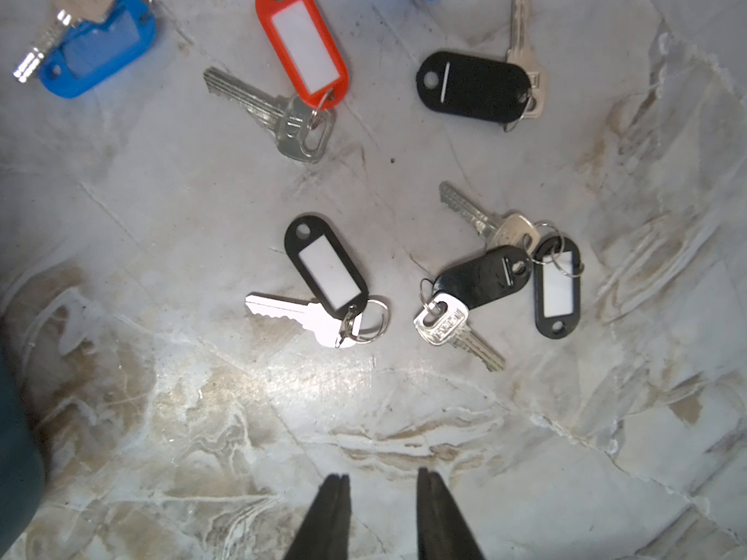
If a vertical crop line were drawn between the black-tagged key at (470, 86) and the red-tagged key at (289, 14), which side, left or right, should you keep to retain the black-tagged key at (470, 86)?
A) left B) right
B)
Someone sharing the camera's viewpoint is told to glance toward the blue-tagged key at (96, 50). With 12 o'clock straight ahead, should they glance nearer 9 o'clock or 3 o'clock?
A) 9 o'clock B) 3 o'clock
A)
